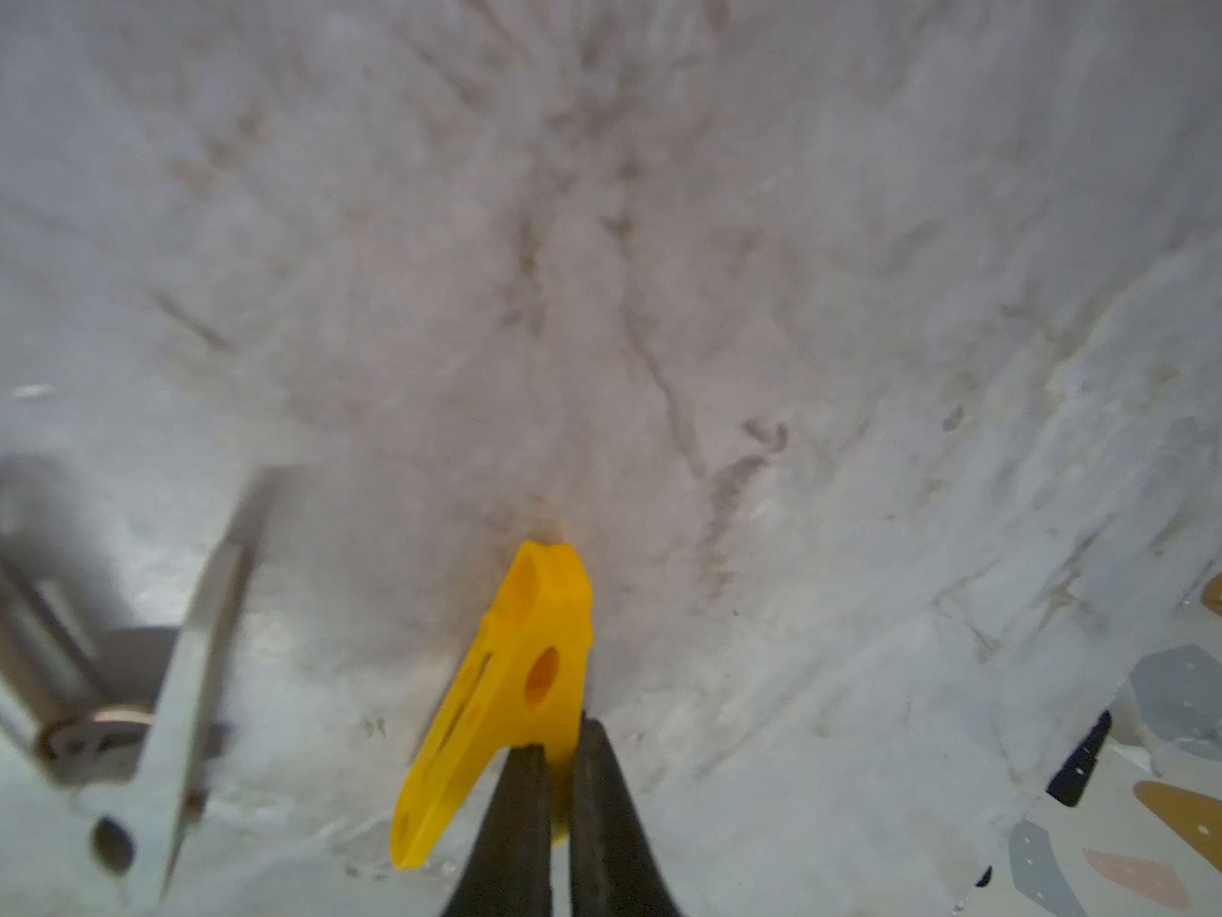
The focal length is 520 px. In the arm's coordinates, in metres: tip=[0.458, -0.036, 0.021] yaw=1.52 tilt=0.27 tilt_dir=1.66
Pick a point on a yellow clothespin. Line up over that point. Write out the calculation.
Yellow clothespin: at (497, 698)
Spot straight below the gripper: (559, 726)
Gap right in the picture ≈ -0.012 m
Gap up in the picture ≈ 0.023 m
Picture right, in the arm's axes = (cos(yaw), sin(yaw)) = (cos(1.52), sin(1.52)) = (0.051, 0.999)
Picture up, in the arm's axes = (-sin(yaw), cos(yaw)) = (-0.999, 0.051)
Move = gap right × picture right + gap up × picture up = -0.012 × (0.051, 0.999) + 0.023 × (-0.999, 0.051) = (-0.024, -0.011) m
Target = tip + move = (0.458, -0.036) + (-0.024, -0.011) = (0.434, -0.047) m
Length of the move = √((-0.024)² + (-0.011)²) = 0.026 m
Lined up already (within 0.02 m)? 0.026 ≥ 0.02, so no
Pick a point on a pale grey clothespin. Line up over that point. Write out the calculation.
Pale grey clothespin: at (166, 714)
Spot straight below the gripper: (559, 726)
Gap right in the picture ≈ -0.053 m
Gap up in the picture ≈ 0.032 m
Picture right, in the arm's axes = (cos(yaw), sin(yaw)) = (cos(1.52), sin(1.52)) = (0.051, 0.999)
Picture up, in the arm's axes = (-sin(yaw), cos(yaw)) = (-0.999, 0.051)
Move = gap right × picture right + gap up × picture up = -0.053 × (0.051, 0.999) + 0.032 × (-0.999, 0.051) = (-0.035, -0.051) m
Target = tip + move = (0.458, -0.036) + (-0.035, -0.051) = (0.423, -0.087) m
Length of the move = √((-0.035)² + (-0.051)²) = 0.062 m
Lined up already (within 0.02 m)? 0.062 ≥ 0.02, so no
